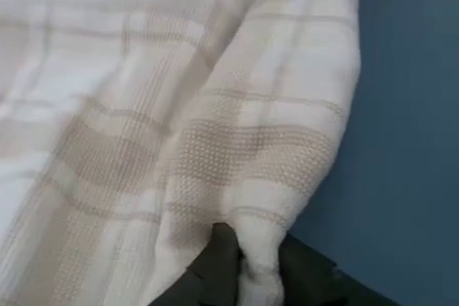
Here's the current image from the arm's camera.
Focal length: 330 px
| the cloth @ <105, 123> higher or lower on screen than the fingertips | higher |
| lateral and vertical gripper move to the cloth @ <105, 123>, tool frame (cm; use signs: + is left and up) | [5.5, 3.4] |
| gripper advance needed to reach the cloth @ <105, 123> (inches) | 1.5 |
